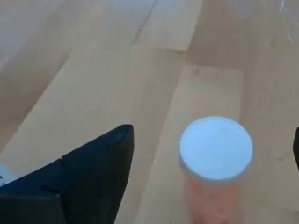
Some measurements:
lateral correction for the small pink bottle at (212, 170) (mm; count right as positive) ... -2
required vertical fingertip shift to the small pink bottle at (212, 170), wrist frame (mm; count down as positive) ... 4
